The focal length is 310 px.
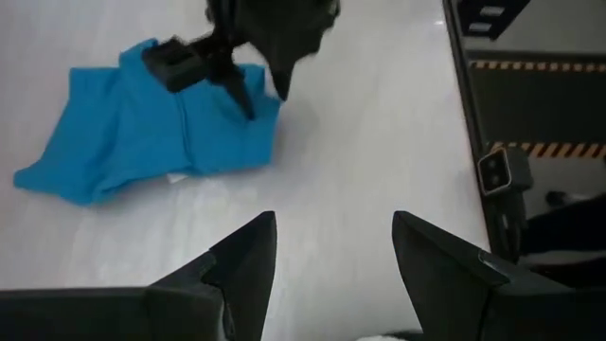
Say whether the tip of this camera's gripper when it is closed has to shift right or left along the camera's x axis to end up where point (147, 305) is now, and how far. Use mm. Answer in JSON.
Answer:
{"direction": "left", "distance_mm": 29}

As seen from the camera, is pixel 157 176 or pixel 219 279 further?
pixel 157 176

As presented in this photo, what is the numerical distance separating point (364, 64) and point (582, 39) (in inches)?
64.17

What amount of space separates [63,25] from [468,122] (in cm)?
56.3

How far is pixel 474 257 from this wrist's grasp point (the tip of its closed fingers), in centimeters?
4.9

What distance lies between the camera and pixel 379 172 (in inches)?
14.72

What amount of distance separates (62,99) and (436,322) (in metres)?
0.470

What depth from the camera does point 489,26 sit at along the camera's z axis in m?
0.687

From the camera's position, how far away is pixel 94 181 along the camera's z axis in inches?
12.58

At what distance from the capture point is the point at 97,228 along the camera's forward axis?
32.4 cm

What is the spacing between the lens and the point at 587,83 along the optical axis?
1.204 m

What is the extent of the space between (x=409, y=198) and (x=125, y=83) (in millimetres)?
367

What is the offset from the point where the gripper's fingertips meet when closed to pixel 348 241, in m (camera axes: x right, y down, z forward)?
(0.038, 0.055, 0.229)

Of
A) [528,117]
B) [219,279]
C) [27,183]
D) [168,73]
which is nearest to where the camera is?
[219,279]

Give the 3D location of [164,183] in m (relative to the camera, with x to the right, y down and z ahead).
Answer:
(-0.161, 0.011, 0.349)

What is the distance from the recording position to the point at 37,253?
30.9cm

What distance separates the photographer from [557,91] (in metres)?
1.179

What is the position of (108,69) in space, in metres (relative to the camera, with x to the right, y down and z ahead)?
(-0.241, -0.127, 0.371)

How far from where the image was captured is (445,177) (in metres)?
0.376

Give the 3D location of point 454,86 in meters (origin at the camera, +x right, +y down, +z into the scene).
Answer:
(0.208, -0.121, 0.425)

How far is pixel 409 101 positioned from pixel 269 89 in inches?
7.46

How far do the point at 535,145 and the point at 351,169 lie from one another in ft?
3.438

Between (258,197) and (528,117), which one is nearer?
(258,197)

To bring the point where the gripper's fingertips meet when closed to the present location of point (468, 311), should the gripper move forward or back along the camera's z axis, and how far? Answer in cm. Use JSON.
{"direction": "back", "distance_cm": 4.6}

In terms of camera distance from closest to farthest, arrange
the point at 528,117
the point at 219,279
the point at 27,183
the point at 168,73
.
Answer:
the point at 219,279
the point at 168,73
the point at 27,183
the point at 528,117

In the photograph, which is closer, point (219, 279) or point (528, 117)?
point (219, 279)

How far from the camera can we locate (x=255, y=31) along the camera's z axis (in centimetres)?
22.8
